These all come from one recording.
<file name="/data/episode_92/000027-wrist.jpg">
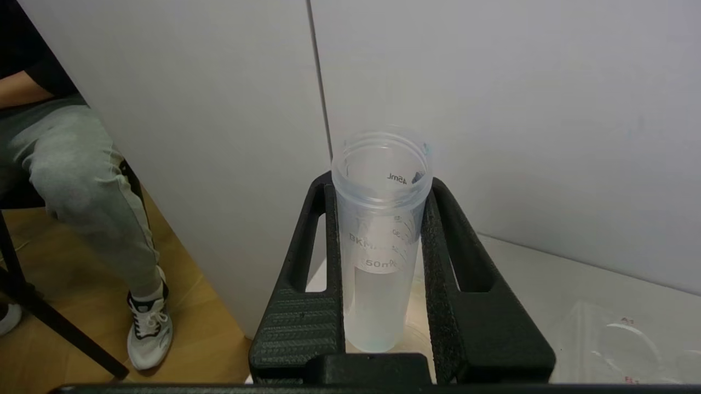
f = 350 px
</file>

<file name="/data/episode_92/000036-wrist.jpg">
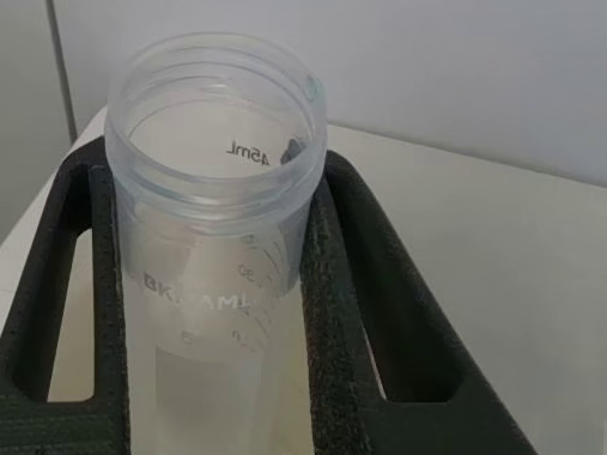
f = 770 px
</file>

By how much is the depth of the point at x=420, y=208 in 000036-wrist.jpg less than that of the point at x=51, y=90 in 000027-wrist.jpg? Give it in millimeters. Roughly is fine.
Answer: 583 millimetres.
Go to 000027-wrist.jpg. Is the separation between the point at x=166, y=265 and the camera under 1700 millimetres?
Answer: Yes.
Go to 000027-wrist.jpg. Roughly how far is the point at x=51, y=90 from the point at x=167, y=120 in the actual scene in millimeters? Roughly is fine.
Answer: 645 millimetres.
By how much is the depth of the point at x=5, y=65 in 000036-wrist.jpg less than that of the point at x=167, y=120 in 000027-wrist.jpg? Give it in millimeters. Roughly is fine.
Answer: 143 millimetres.
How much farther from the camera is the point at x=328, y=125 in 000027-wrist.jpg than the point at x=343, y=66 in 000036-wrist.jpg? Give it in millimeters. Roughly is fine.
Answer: 61 millimetres.
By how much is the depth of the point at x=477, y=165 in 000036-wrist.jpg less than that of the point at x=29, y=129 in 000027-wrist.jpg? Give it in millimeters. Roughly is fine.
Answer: 534 millimetres.
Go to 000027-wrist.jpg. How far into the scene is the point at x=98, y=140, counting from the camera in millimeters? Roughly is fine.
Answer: 817 millimetres.
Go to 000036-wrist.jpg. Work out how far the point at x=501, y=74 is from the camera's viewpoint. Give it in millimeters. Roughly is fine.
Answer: 289 millimetres.
